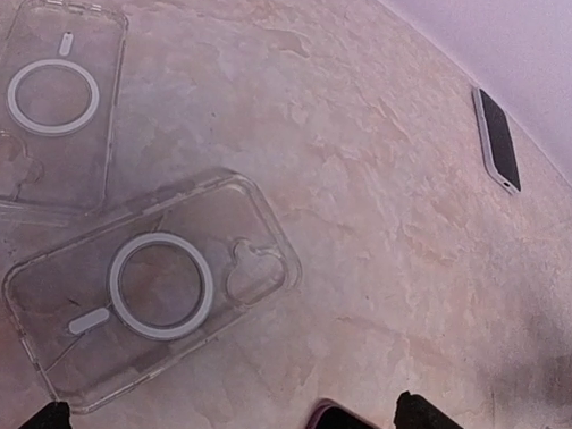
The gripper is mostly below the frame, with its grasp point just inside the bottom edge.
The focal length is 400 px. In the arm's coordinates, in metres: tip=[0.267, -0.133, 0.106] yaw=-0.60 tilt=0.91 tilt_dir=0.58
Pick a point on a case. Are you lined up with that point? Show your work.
Case: at (38, 162)
Spot straight below the gripper: (142, 400)
Gap right in the picture ≈ -0.062 m
Gap up in the picture ≈ 0.116 m
Picture right, in the arm's axes = (cos(yaw), sin(yaw)) = (cos(-0.60), sin(-0.60)) = (0.825, -0.565)
Picture up, in the arm's axes = (-sin(yaw), cos(yaw)) = (0.565, 0.825)
Move = gap right × picture right + gap up × picture up = -0.062 × (0.825, -0.565) + 0.116 × (0.565, 0.825) = (0.014, 0.131) m
Target = tip + move = (0.267, -0.133) + (0.014, 0.131) = (0.281, -0.002) m
Length of the move = √(0.014² + 0.131²) = 0.132 m
Lined up (within 0.02 m)? 0.132 ≥ 0.02, so no
